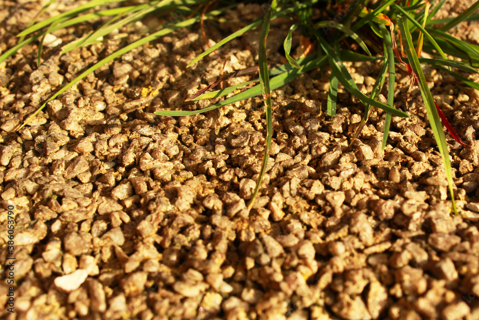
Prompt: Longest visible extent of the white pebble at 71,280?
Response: 0.4in.

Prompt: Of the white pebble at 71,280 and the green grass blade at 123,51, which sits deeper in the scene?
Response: The green grass blade.

